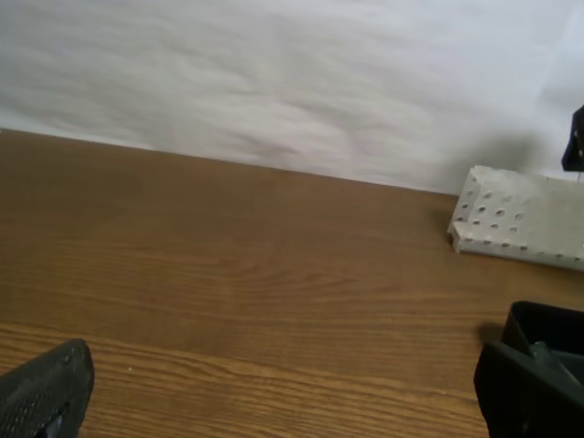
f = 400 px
[request] which is deeper the spot at (207, 224) or the spot at (236, 106)
[reply] Of the spot at (207, 224) and the spot at (236, 106), the one sitting further away is the spot at (236, 106).
[request] distance from the white backdrop @ (264, 73) to the spot at (230, 147)? Give it in centimeters.
[reply] The estimated distance from the spot at (230, 147) to the white backdrop @ (264, 73) is 12.9 centimetres.
[request] I want to know how far the white backdrop @ (264, 73) is from the camera. Give it in centimeters.
[reply] The white backdrop @ (264, 73) lies at roughly 57.1 centimetres from the camera.
